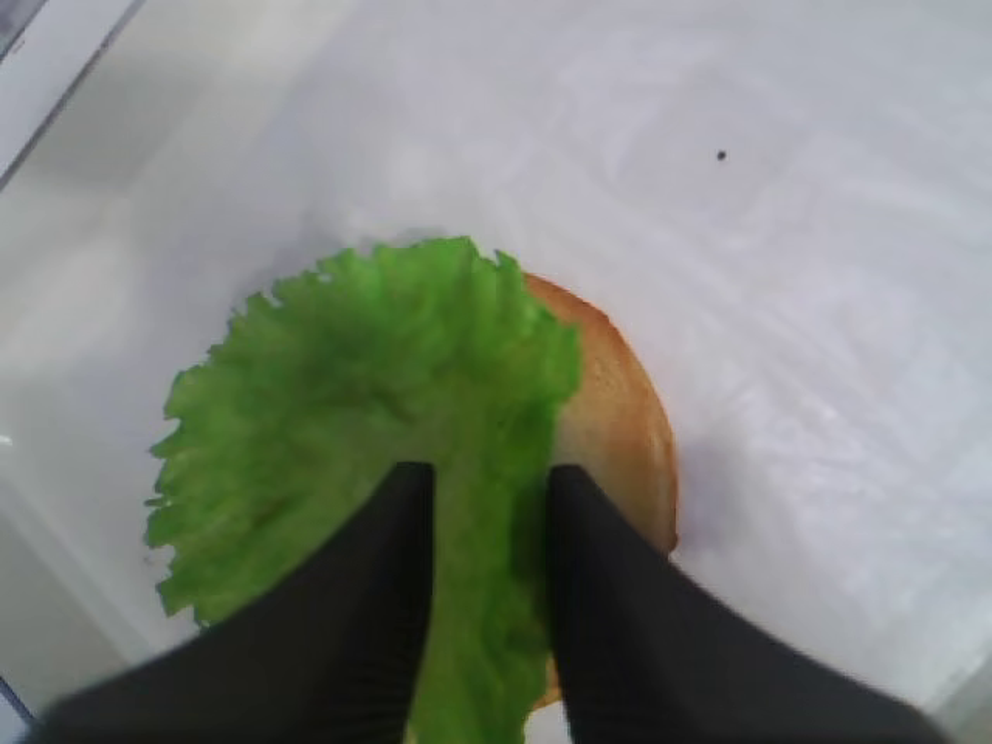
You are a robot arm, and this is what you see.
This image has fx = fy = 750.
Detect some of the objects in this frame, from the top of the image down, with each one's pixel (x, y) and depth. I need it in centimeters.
white paper sheet: [781, 206]; 16.7 cm
brown bread bun: [617, 427]; 15.7 cm

